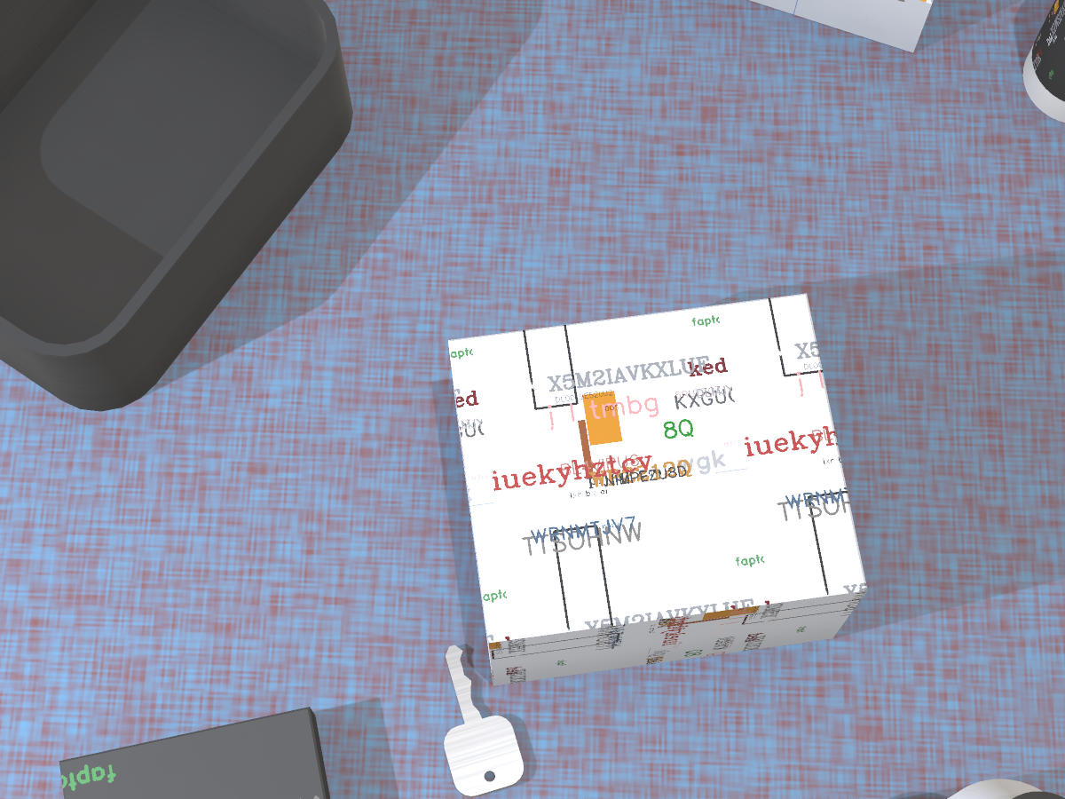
Q: I'd like the distance from the camera to pixel <336, 151>. (Unit: centimeters) A rough figure will do.
A: 76 cm
Q: I'd like the distance from the camera to the key at <479, 742>. (Unit: centimeters) A rough figure will do.
A: 68 cm
Q: How far from the camera would you say the box at <654, 488> is? (Unit: centimeters) A rough figure will do.
A: 63 cm
Q: Can you tell how far pixel <718, 267> is from the camera? (Unit: centimeters) A rough figure will do.
A: 75 cm
Q: Quick one: pixel <256, 787> nearer the lens than pixel <240, 102>?
A: yes
Q: Checking: how far is pixel <716, 297> from my camera right now? (Unit: centimeters) A rough figure will do.
A: 74 cm
Q: Estimate the camera's range to pixel <93, 60>. (Unit: centimeters) A rough figure will do.
A: 77 cm
